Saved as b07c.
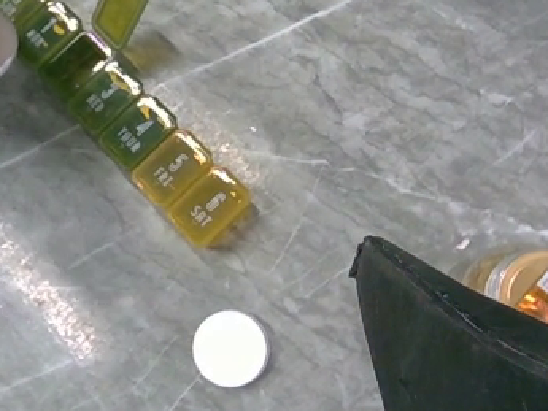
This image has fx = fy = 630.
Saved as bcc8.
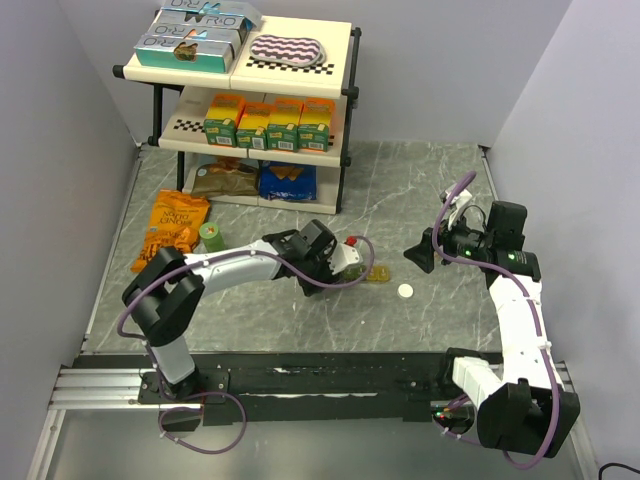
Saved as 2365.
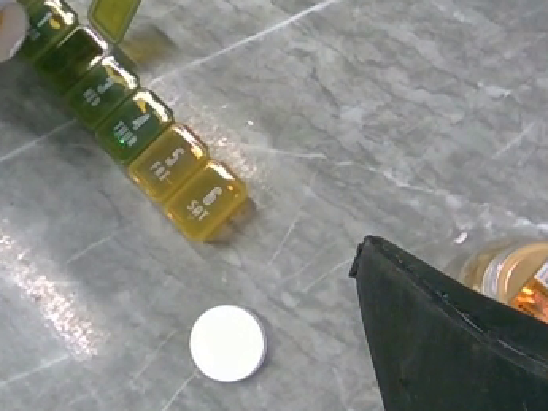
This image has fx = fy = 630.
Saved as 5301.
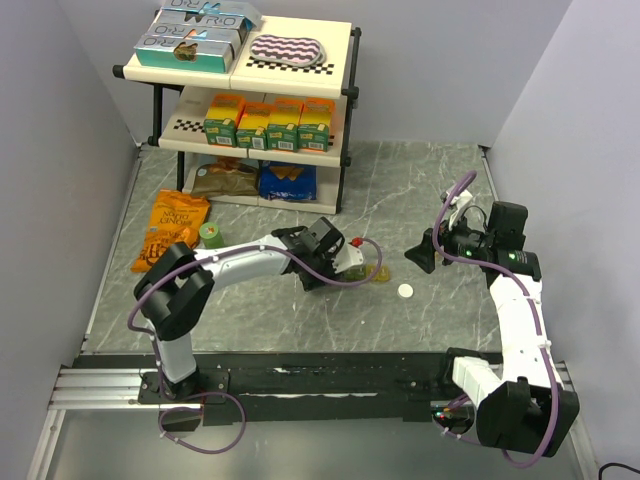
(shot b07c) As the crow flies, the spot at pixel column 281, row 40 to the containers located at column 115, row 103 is 10.6 centimetres.
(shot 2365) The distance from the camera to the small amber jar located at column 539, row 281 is 24.2 centimetres.
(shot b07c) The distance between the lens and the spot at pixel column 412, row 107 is 35.8 centimetres.
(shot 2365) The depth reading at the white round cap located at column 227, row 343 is 32.7 centimetres.
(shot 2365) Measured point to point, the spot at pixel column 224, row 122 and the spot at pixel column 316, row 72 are 6.1 centimetres apart.
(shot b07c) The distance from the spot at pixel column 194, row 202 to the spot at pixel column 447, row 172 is 13.8 centimetres.
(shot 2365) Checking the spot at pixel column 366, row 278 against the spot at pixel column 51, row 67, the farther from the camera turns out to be the spot at pixel column 51, row 67.
